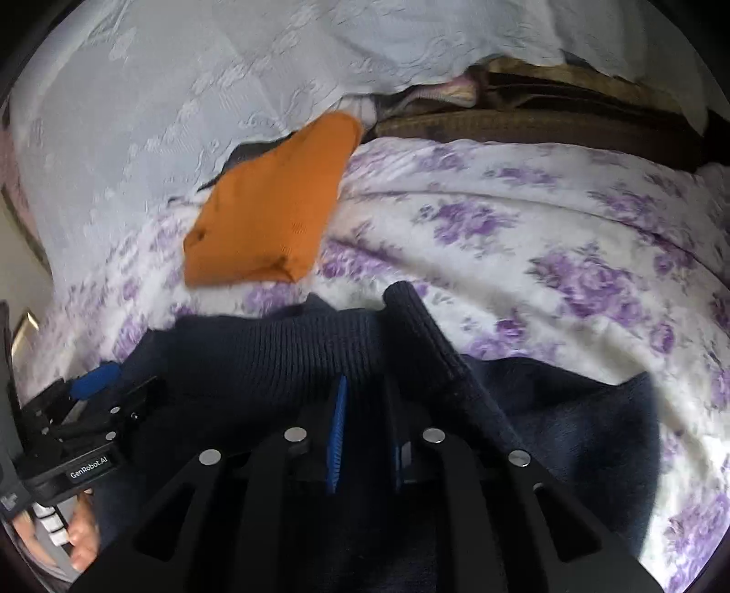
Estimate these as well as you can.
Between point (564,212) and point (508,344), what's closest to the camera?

point (508,344)

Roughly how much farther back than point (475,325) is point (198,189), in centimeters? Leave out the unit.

33.8

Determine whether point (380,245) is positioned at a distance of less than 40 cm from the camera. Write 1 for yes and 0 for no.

1

